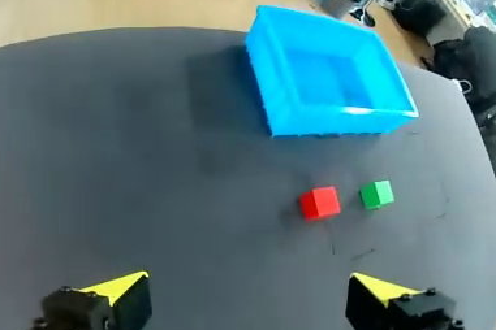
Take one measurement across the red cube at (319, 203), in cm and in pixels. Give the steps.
Physical size ≈ 4.4 cm
Opposite edges: (299, 209), (337, 198)
Size in pixels = √((337 - 299)² + (209 - 198)²) = 40 px
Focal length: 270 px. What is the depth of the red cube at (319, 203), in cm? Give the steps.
Depth = focal length × physical size / size in pixels = 270 × 4.4 / 40 = 29.7 cm
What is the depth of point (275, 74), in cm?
29.5
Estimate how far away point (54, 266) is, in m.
0.198
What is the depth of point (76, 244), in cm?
21.2
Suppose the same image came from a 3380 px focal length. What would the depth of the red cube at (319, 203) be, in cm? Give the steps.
Depth = focal length × physical size / size in pixels = 3380 × 4.4 / 40 = 371.8 cm
